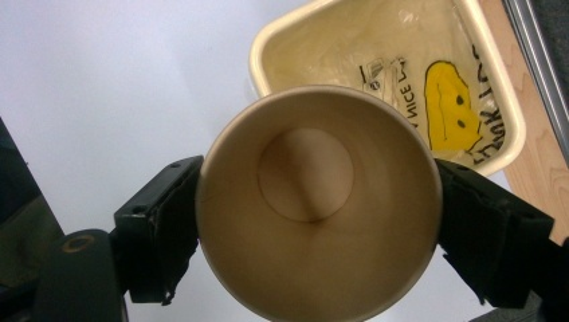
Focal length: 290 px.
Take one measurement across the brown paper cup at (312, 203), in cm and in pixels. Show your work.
Real span ≈ 6.9 cm
Edges: (196, 203), (440, 203)
Apparent span = 440 - 196 = 244 px
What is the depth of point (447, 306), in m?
0.364
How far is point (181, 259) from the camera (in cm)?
7.8
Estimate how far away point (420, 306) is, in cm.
36.1
